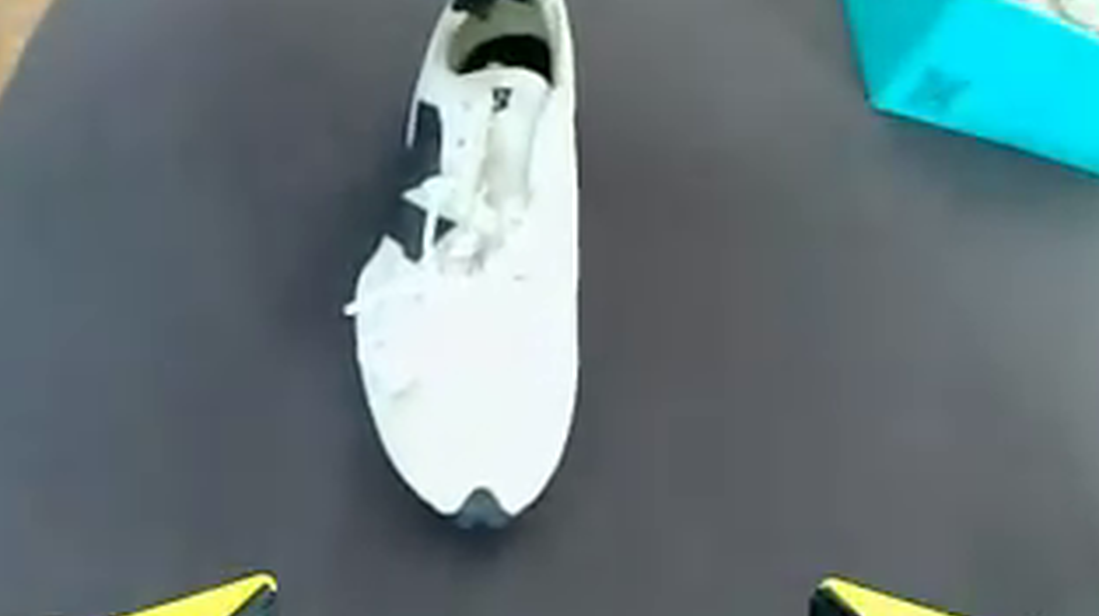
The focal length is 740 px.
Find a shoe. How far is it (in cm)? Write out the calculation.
Pixel: (467, 302)
Edge pixels: (386, 232), (575, 232)
Size in the image = 575 - 386 = 189 px
Physical size: about 9.0 cm
Distance = focal length * physical size / size in the image = 740 * 9.0 / 189 = 35.2 cm
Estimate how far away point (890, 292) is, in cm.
44.2
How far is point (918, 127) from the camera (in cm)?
50.4
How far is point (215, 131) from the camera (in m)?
0.419
